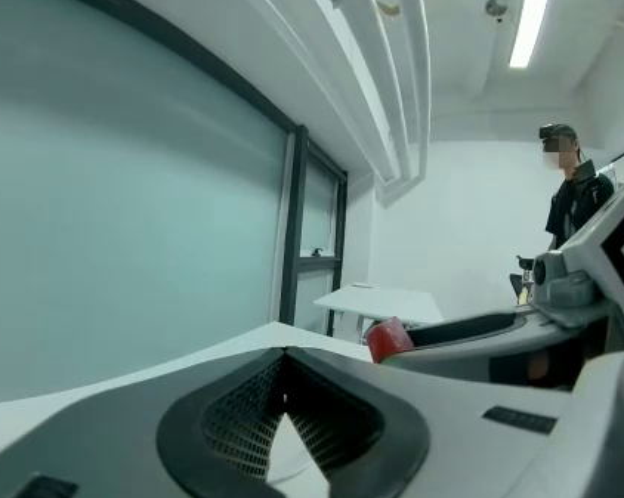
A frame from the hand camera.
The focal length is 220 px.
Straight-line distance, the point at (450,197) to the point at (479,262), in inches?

34 inches

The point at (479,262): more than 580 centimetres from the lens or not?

no

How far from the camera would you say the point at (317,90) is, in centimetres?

93 centimetres

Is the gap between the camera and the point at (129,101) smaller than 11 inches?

no

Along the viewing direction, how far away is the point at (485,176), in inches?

93 inches

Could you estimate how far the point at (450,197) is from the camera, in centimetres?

255 centimetres

